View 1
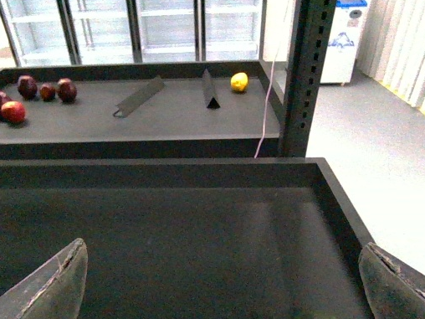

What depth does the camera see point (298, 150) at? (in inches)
32.1 inches
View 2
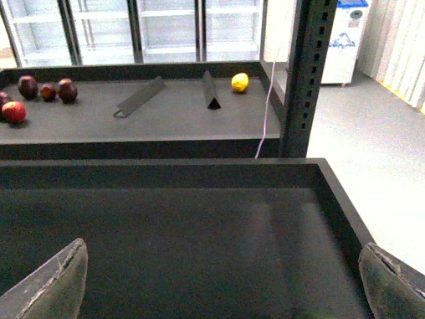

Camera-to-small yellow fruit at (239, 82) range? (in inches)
53.0 inches
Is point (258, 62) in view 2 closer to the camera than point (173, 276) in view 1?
No
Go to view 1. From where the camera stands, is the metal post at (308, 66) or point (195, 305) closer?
Point (195, 305)
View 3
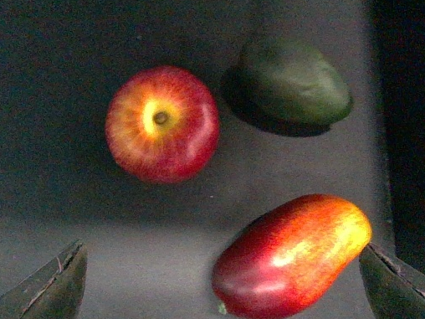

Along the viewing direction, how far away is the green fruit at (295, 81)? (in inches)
9.6 inches
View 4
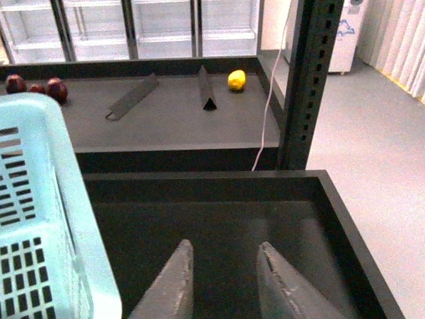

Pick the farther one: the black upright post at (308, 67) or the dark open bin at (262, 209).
The dark open bin
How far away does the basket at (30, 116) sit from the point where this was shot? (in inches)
13.4 inches
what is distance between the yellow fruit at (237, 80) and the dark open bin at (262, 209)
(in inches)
26.3 inches
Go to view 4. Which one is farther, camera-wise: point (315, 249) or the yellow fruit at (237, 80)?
The yellow fruit at (237, 80)
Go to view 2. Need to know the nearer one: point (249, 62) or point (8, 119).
Point (8, 119)
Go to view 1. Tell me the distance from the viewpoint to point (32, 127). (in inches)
43.4 inches
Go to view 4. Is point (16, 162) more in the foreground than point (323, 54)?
Yes
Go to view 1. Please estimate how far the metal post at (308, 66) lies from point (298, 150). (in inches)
8.0 inches
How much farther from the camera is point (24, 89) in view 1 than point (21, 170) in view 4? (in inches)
37.6 inches
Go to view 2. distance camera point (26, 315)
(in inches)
2.6 inches
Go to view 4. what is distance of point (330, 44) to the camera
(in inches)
24.6 inches
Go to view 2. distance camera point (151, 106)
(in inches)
49.2 inches
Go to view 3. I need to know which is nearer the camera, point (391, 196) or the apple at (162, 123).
The apple at (162, 123)
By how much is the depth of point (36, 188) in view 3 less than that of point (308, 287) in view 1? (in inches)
12.5 inches
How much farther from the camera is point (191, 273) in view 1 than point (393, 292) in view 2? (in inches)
19.9 inches
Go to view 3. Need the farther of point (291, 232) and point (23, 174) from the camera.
Point (23, 174)
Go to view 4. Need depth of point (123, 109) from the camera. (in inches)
45.7 inches
